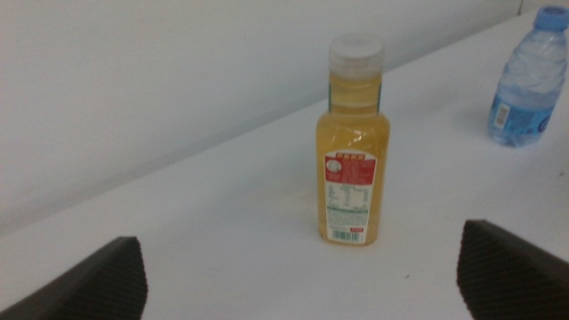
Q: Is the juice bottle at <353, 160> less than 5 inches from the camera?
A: Nope.
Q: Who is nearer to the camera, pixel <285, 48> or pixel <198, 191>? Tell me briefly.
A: I'd say pixel <198, 191>.
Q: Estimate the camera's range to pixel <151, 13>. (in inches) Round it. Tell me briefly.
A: Roughly 18 inches from the viewpoint.
